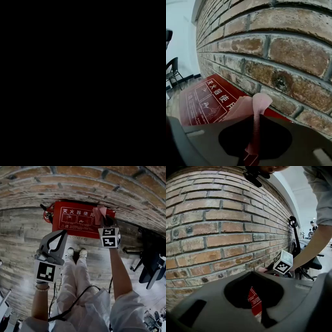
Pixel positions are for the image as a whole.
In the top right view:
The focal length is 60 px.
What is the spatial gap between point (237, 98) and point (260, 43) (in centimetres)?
14.1

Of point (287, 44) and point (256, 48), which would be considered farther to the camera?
point (256, 48)

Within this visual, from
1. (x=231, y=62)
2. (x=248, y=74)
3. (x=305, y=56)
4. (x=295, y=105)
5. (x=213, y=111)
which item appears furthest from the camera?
(x=231, y=62)

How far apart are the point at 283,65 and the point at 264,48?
0.052 metres

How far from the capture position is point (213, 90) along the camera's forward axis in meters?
0.178

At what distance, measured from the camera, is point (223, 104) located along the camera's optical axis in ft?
0.444

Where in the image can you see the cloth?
(256, 105)

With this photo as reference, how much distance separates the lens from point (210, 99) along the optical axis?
149mm

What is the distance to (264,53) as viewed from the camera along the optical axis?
11.1cm

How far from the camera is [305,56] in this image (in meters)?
0.062

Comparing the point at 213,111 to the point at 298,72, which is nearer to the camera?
the point at 298,72

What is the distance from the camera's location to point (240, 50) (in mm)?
155

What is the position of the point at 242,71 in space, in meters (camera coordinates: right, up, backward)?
(-0.020, 0.035, -0.178)

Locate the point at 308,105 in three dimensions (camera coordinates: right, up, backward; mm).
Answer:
(118, -44, -76)

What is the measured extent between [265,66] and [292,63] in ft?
0.174

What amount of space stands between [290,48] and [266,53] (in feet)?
0.153

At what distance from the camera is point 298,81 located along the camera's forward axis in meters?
0.082

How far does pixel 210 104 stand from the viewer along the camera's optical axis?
0.133 metres
